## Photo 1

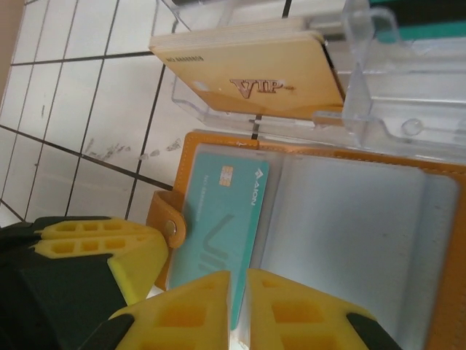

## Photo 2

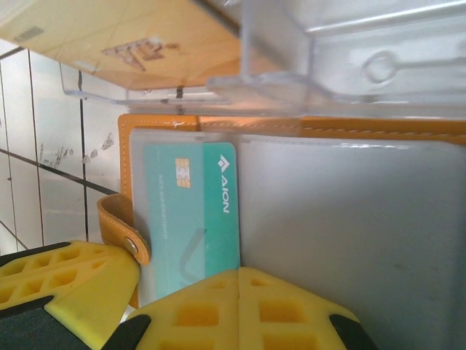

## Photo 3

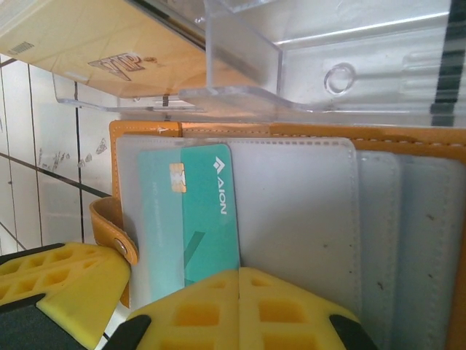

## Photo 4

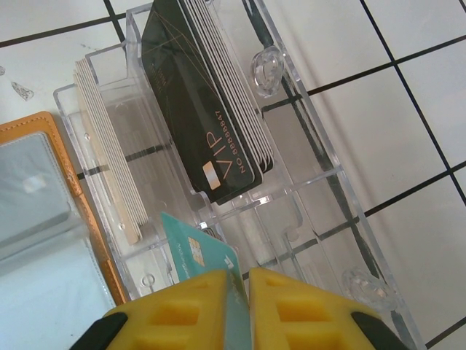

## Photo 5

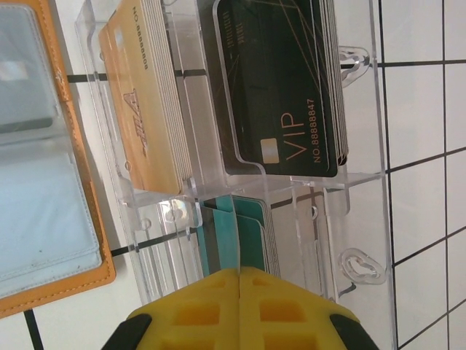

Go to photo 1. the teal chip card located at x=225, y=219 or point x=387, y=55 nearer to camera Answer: Point x=387, y=55, by the look of it.
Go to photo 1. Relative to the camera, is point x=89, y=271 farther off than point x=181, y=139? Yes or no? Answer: No.
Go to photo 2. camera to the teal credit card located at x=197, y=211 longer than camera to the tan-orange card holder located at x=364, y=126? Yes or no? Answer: Yes.
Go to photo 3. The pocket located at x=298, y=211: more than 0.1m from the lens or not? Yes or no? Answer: No.
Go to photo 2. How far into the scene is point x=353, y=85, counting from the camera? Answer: Maybe 0.073m.
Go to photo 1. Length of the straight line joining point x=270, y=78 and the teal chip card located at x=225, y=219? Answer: I'd say 0.075m.
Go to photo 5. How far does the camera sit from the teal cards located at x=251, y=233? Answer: 0.125m.
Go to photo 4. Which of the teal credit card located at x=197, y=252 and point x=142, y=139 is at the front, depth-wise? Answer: Should be the teal credit card located at x=197, y=252.
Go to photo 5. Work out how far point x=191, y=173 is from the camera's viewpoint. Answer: Close to 0.130m.
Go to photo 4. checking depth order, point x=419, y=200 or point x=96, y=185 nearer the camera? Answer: That's point x=96, y=185.
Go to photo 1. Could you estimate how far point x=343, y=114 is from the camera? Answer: Point x=343, y=114 sits about 0.106m away.
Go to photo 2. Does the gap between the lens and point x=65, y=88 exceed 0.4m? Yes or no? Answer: No.
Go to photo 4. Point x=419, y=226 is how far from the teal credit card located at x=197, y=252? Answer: Around 0.187m.
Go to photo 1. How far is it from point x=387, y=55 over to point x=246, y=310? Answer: Best guess: 0.128m.
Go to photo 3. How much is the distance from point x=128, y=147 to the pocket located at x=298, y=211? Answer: ~0.089m
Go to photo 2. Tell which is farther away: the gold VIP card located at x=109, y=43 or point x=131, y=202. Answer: Point x=131, y=202 sits farther back.
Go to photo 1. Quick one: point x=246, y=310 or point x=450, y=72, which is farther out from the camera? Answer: Point x=246, y=310 is further away.
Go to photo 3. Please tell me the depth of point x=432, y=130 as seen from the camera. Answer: Somewhere near 0.061m.
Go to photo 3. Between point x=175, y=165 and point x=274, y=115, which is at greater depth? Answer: It's point x=175, y=165.
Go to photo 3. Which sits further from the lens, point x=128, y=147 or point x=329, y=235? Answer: It's point x=128, y=147.
